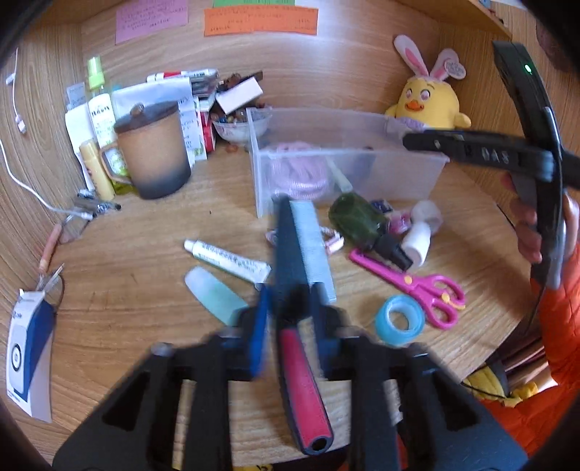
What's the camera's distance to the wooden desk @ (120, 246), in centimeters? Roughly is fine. 20 centimeters
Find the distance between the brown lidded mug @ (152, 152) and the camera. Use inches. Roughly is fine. 8 inches
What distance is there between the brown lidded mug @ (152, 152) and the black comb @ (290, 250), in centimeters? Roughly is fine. 21 centimeters
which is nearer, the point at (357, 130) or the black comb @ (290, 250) the black comb @ (290, 250)
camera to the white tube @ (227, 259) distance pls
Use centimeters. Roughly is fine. 19 centimeters
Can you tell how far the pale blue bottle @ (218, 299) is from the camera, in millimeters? 161 millimeters
